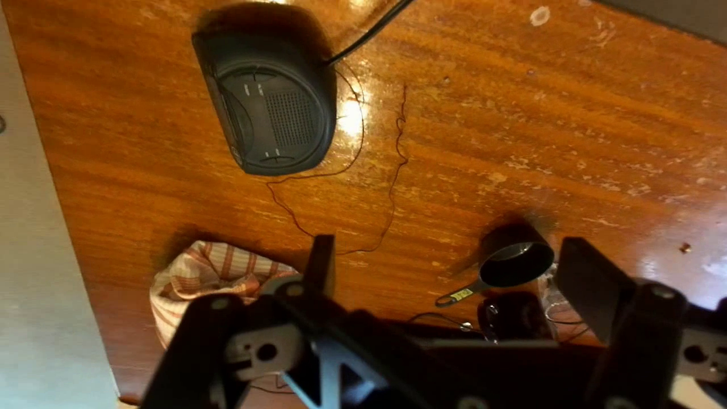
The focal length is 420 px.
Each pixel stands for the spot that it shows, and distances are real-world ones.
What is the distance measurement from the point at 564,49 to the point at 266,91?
25.4cm

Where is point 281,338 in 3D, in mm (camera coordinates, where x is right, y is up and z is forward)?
(-21, -33, 104)

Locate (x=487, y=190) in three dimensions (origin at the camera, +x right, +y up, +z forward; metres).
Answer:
(0.136, 0.018, 0.469)

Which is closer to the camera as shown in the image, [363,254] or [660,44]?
[660,44]

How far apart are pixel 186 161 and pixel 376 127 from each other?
7.93 inches

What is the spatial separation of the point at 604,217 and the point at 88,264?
657 millimetres

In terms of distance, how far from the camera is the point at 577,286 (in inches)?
5.53

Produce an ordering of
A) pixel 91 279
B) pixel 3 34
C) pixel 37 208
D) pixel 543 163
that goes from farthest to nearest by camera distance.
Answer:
pixel 91 279, pixel 37 208, pixel 543 163, pixel 3 34

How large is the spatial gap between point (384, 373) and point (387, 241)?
451 mm

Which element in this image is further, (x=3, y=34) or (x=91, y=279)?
(x=91, y=279)

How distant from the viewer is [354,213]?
0.491m

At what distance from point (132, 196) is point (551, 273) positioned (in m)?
0.527

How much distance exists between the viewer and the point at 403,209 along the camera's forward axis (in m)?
0.488

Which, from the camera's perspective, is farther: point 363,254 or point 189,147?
point 363,254

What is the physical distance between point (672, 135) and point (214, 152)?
0.464 meters

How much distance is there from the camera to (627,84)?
38.2 centimetres

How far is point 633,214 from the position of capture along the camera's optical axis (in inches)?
19.73

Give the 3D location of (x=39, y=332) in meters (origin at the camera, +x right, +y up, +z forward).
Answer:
(-0.524, -0.201, 0.669)

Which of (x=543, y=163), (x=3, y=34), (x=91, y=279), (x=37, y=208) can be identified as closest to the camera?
(x=3, y=34)

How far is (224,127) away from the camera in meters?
0.362

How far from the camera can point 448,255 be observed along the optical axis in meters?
0.548

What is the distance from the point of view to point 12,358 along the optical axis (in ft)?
2.387

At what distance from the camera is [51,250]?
53.2 cm
